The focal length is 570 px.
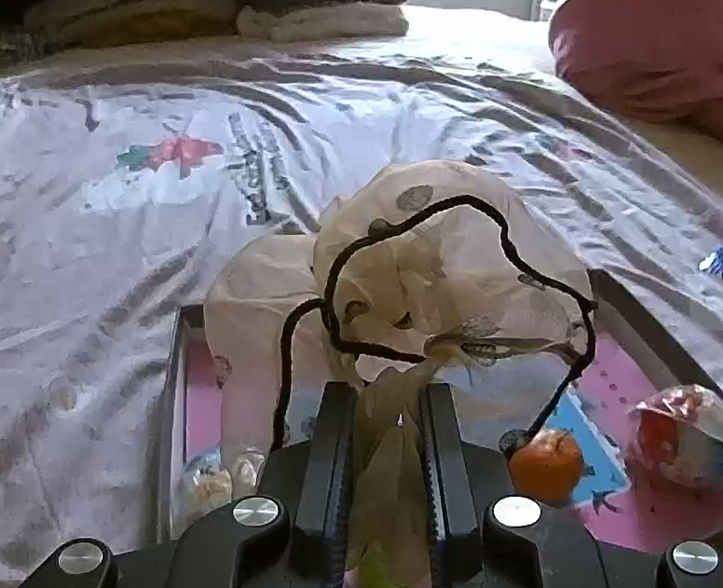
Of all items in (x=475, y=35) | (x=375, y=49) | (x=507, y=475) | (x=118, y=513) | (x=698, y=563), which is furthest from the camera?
(x=475, y=35)

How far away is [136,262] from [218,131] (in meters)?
0.263

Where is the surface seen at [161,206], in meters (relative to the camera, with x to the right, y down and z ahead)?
(-0.181, -0.076, 0.493)

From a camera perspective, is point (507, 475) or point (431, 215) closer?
point (507, 475)

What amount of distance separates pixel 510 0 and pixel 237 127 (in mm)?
2679

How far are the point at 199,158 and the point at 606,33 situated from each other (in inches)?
26.56

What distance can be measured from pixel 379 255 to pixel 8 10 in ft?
4.363

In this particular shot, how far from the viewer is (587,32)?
829mm

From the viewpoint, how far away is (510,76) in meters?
0.811

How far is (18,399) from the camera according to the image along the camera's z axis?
0.298m

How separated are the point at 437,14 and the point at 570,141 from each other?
0.965m

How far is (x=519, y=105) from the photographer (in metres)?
0.749

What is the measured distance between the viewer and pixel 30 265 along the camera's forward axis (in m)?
0.409

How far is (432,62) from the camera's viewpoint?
0.961 m

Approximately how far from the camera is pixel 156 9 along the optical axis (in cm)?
107.4

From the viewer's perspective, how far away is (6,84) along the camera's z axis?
776mm

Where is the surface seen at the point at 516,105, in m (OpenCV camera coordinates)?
(0.215, -0.260, 0.749)

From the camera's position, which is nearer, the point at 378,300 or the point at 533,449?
the point at 378,300

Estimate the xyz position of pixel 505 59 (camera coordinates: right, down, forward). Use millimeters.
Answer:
(270, -441, 997)

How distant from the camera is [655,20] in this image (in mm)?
759

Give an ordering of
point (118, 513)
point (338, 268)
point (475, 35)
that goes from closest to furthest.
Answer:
point (338, 268) → point (118, 513) → point (475, 35)

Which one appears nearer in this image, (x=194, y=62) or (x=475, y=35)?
(x=194, y=62)

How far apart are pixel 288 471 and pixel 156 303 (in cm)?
32.2
